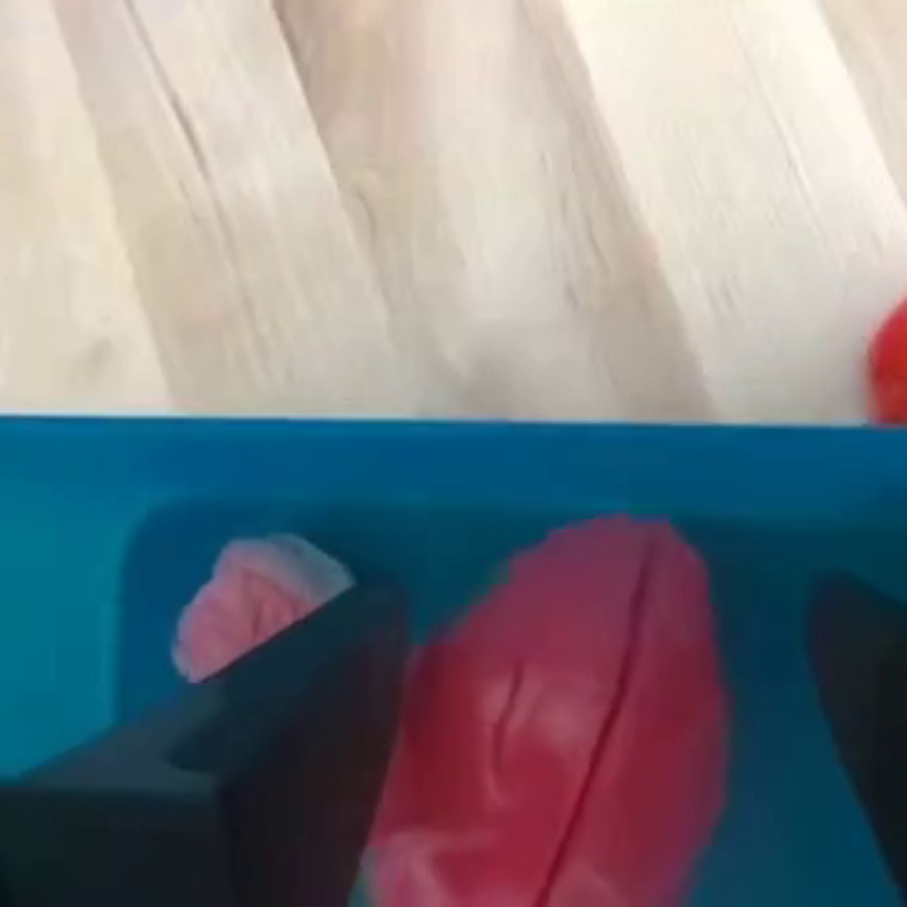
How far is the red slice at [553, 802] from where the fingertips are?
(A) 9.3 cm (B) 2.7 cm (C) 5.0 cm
(B) 2.7 cm
